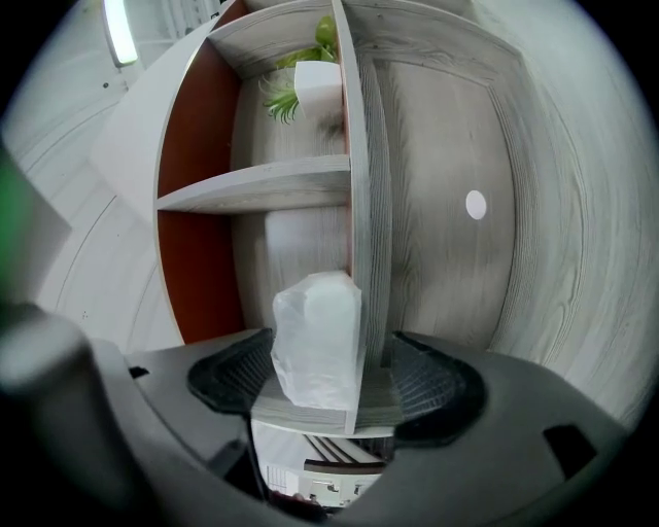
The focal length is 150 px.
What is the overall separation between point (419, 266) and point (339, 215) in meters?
0.153

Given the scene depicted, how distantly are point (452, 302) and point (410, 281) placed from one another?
9.9 cm

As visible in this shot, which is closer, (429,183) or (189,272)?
(189,272)

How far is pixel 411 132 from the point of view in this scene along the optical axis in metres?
0.201

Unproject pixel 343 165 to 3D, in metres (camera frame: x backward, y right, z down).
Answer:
(-0.093, 0.010, -0.061)

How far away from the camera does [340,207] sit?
0.734 ft

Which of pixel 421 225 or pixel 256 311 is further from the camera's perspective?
pixel 256 311

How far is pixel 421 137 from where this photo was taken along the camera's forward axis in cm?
20.0

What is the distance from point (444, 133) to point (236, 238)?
415 millimetres

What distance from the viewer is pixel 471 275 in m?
0.221

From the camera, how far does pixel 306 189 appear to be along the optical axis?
0.135 meters

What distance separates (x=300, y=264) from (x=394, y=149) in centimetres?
24.2

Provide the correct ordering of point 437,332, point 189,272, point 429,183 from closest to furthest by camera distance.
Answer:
1. point 189,272
2. point 429,183
3. point 437,332

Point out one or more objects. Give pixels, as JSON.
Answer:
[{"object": "pack", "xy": [316, 341]}]

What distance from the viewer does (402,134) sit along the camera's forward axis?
0.204 meters

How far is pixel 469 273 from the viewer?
0.221 metres

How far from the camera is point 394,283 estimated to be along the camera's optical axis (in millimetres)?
239

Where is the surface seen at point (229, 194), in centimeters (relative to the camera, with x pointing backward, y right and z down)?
(-12.0, -8.9, -5.8)
